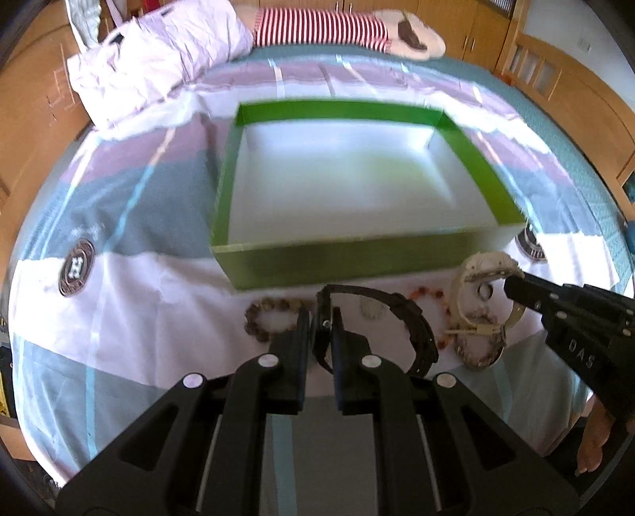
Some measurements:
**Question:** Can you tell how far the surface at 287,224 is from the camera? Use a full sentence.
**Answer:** The estimated depth of the surface at 287,224 from the camera is 0.241 m.

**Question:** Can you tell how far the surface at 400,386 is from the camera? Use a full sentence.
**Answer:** The estimated depth of the surface at 400,386 from the camera is 0.061 m.

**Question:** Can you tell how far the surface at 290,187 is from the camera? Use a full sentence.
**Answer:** The estimated depth of the surface at 290,187 from the camera is 0.267 m.

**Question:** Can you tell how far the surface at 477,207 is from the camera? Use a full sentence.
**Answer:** The estimated depth of the surface at 477,207 from the camera is 0.245 m.

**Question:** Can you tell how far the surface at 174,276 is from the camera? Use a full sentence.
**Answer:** The estimated depth of the surface at 174,276 from the camera is 0.200 m.

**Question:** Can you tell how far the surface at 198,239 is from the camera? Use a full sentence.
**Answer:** The estimated depth of the surface at 198,239 from the camera is 0.227 m.

